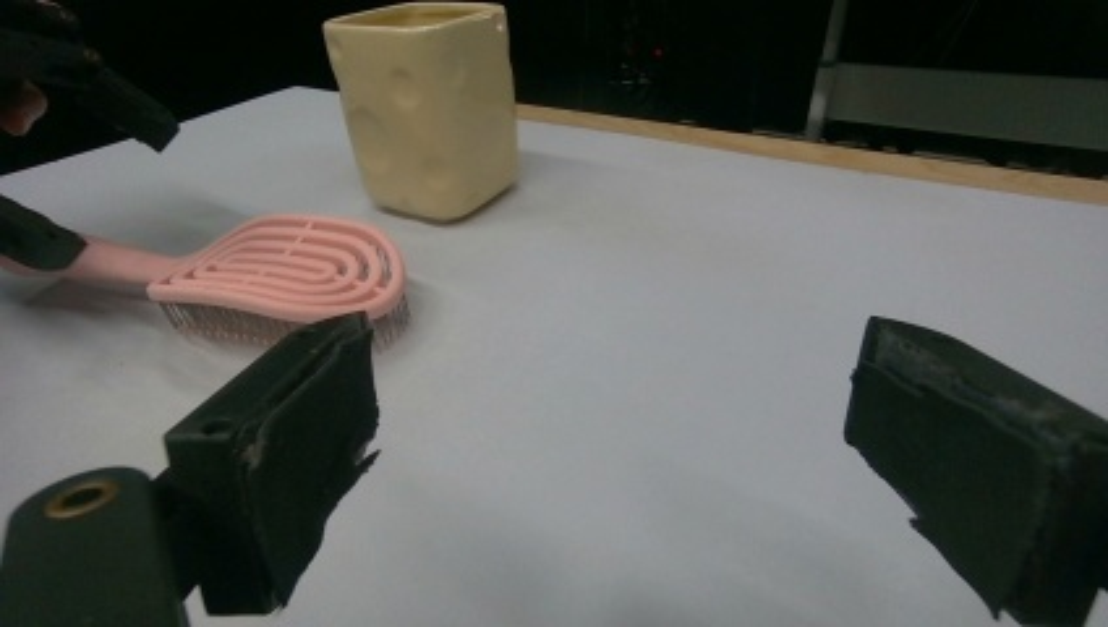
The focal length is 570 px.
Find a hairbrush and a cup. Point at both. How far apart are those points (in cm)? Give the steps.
Hairbrush: at (293, 270), depth ~ 25.3 cm
Cup: at (416, 53), depth ~ 28.5 cm
Difference in the image plane ~ 12.1 cm
Depth difference = 28.5 - 25.3 = 3.2 cm
Total distance = sqrt(difference in the image plane**2 + depth difference**2) = sqrt(12.1**2 + 3.2**2) = 12.5 cm
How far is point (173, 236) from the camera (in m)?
0.356
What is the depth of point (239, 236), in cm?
28.3
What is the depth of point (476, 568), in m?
0.168
